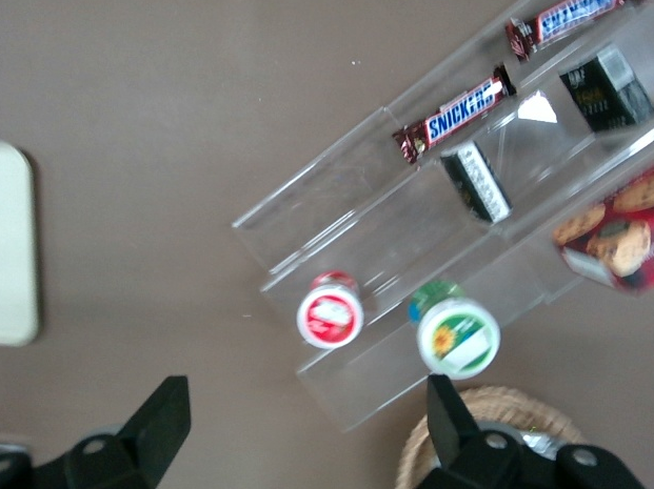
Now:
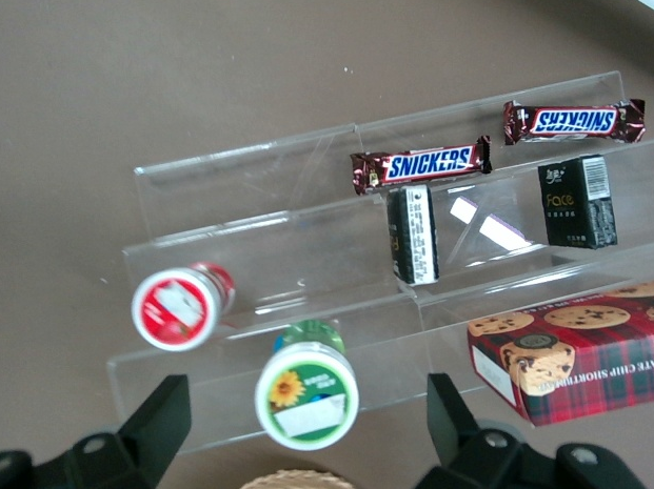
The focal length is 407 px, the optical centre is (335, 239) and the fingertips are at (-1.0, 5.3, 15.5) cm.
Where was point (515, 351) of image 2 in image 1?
[600, 243]
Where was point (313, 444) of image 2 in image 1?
[477, 368]
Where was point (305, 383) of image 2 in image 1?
[455, 330]
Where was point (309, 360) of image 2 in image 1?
[450, 315]
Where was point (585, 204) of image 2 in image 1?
[614, 95]
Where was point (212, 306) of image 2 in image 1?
[355, 303]
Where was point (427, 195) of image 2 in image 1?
[475, 148]
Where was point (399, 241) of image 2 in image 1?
[468, 195]
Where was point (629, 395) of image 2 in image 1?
out of view
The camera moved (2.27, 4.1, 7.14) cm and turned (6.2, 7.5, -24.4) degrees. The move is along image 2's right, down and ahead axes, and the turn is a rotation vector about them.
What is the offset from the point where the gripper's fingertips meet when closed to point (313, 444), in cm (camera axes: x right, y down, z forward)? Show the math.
Same point in image 1: (477, 368)
Lens distortion: small
Corrected for the turn = (477, 368) rotated by (-6.2, -7.5, 24.4) degrees = (351, 451)
Disparity in x = 351 - 313 = 38 px
Pixels from centre = 351 - 335 = 16 px
Depth = (focal length × move right - pixels from centre × move ahead) / disparity = (407 × 2.27 - 16 × 7.14) / 38 = (923.89 - 114.24) / 38 = 809.65 / 38 = 21.3 cm
Right of the camera = (x - centre x) × depth / focal length = (313 - 335) × 21.3 / 407 = -1.2 cm
Down from the camera = (y - centre y) × depth / focal length = (444 - 239) × 21.3 / 407 = 10.7 cm
From the fingertips = (right, down, depth) - fingertips = (-1.2, 10.7, 21.3) - (-1.0, 5.3, 15.5) = (-0.2, 5.4, 5.8) cm
If I closed now, would that point be between the fingertips? no
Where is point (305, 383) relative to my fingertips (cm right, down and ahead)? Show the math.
Same point in image 1: (455, 330)
Lens distortion: small
Corrected for the turn = (455, 330) rotated by (-6.2, -7.5, 24.4) degrees = (346, 405)
Disparity in x = 346 - 305 = 41 px
Pixels from centre = 346 - 335 = 11 px
Depth = (focal length × move right - pixels from centre × move ahead) / disparity = (407 × 2.27 - 11 × 7.14) / 41 = (923.89 - 78.54) / 41 = 845.35 / 41 = 20.6 cm
Right of the camera = (x - centre x) × depth / focal length = (305 - 335) × 20.6 / 407 = -1.5 cm
Down from the camera = (y - centre y) × depth / focal length = (383 - 239) × 20.6 / 407 = 7.3 cm
From the fingertips = (right, down, depth) - fingertips = (-1.5, 7.3, 20.6) - (-1.0, 5.3, 15.5) = (-0.5, 2.0, 5.1) cm
If I closed now, would that point be between the fingertips? no
